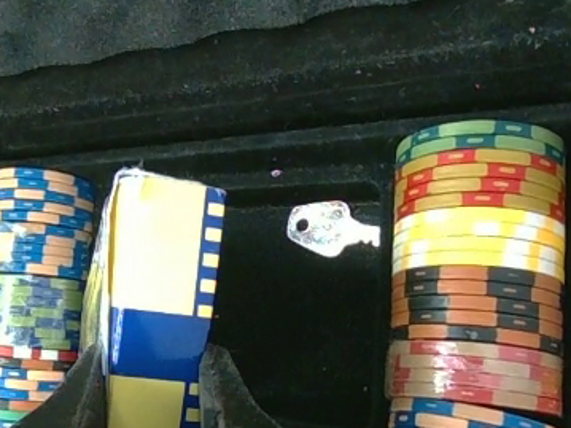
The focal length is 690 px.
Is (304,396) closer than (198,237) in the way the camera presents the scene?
No

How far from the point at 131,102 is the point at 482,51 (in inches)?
4.01

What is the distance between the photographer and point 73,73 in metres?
0.23

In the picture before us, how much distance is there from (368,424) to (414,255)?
5.9 centimetres

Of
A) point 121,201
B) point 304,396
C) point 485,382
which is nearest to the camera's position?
point 121,201

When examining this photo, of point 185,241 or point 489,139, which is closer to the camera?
point 185,241

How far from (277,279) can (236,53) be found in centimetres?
7.1

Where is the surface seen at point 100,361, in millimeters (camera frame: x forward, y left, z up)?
(127, 36, -29)

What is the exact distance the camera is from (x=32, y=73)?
0.24m

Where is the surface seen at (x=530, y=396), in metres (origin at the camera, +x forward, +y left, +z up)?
(0.154, -0.053, -0.040)

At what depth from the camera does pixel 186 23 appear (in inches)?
8.03

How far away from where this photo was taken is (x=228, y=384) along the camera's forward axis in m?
0.12

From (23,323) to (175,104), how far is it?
0.279ft

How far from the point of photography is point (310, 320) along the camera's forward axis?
21.4 centimetres

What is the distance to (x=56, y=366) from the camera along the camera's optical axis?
212 mm

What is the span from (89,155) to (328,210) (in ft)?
0.26

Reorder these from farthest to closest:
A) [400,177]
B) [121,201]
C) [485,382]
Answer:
[400,177], [485,382], [121,201]

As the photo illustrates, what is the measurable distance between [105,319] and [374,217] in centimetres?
10.5

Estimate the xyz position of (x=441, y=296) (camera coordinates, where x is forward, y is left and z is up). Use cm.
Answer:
(16.2, -3.5, -1.9)

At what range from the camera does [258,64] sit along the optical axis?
198mm

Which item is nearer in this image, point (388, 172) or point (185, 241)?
point (185, 241)

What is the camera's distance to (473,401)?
0.502 ft

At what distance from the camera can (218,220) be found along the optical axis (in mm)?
134
